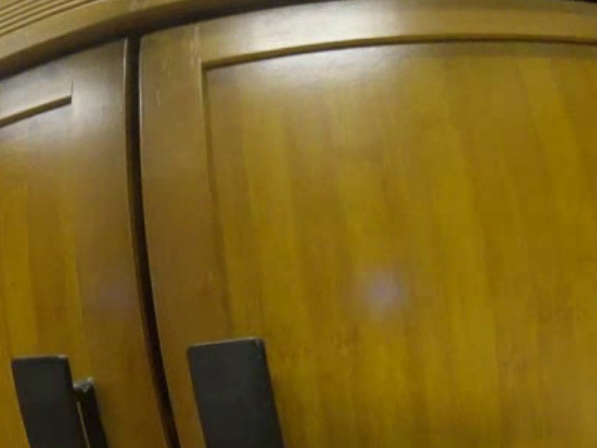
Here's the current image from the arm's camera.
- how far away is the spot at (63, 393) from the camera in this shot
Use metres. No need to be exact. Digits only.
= 0.16
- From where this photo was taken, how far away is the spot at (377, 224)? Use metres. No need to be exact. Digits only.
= 0.19
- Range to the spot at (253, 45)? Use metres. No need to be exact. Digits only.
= 0.22
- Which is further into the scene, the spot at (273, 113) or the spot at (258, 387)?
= spot at (273, 113)
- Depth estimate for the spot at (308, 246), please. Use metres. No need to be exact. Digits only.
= 0.20
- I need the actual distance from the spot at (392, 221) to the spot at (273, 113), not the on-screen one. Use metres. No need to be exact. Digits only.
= 0.08
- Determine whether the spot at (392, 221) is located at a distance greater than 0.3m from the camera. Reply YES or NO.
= NO
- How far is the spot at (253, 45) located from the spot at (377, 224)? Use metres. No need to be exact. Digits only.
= 0.12
